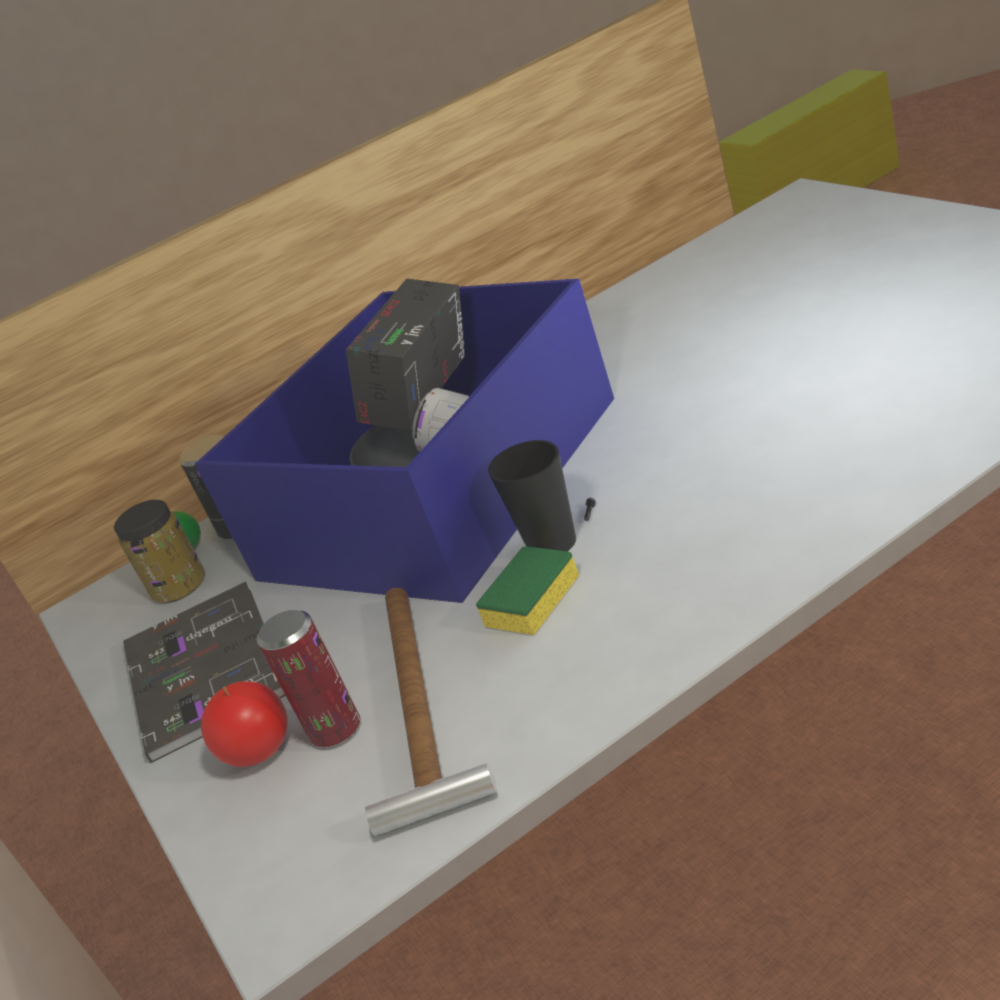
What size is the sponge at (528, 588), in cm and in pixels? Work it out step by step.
Physical size ≈ 10.3 cm
Opposite edges: (497, 628), (559, 551)
Apparent size = √((559 − 497)² + (628 − 551)²) = 99 px
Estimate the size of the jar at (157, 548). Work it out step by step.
Physical size ≈ 12.4 cm
Opposite edges: (134, 505), (184, 597)
Apparent size = √((184 − 134)² + (597 − 505)²) = 105 px
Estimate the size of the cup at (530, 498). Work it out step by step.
Physical size ≈ 11.3 cm
Opposite edges: (519, 443), (541, 547)
Apparent size = √((541 − 519)² + (547 − 443)²) = 106 px
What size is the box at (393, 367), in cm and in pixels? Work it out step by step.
Physical size ≈ 20.1 cm
Opposite edges: (357, 420), (453, 284)
Apparent size = √((453 − 357)² + (420 − 284)²) = 166 px
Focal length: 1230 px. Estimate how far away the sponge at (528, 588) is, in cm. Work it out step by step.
Distance = focal length × physical size ÷ apparent size = 1230 × 10.3 ÷ 99 = 128.0 cm
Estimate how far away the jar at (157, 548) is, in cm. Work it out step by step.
Distance = focal length × physical size ÷ apparent size = 1230 × 12.4 ÷ 105 = 145.3 cm
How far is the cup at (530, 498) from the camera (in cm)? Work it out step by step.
Distance = focal length × physical size ÷ apparent size = 1230 × 11.3 ÷ 106 = 131.1 cm
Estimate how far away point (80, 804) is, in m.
2.578
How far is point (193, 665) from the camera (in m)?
1.326
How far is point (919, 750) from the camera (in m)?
2.022
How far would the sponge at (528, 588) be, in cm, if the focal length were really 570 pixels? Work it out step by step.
Distance = focal length × physical size ÷ apparent size = 570 × 10.3 ÷ 99 = 59.3 cm
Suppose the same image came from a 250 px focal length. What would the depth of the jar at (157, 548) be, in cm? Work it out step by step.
Distance = focal length × physical size ÷ apparent size = 250 × 12.4 ÷ 105 = 29.5 cm
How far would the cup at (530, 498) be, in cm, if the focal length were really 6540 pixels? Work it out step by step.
Distance = focal length × physical size ÷ apparent size = 6540 × 11.3 ÷ 106 = 697.2 cm
